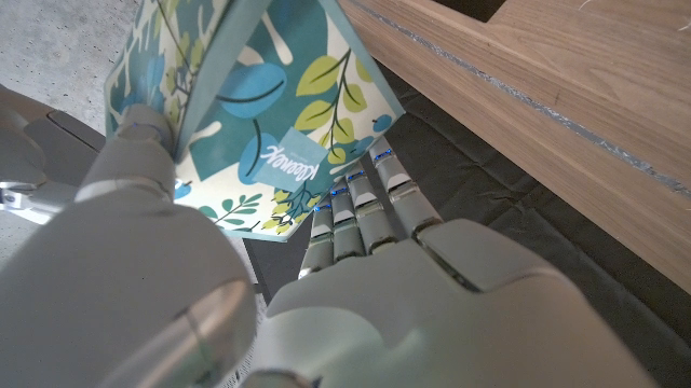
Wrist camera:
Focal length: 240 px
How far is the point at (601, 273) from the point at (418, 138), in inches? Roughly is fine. ~18 in
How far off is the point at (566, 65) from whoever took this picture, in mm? ~238 mm
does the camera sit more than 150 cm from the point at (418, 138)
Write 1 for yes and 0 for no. 0
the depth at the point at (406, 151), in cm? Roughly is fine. ~70 cm
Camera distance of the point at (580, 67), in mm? ~228 mm
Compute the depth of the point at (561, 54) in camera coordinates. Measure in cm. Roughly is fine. ~23 cm
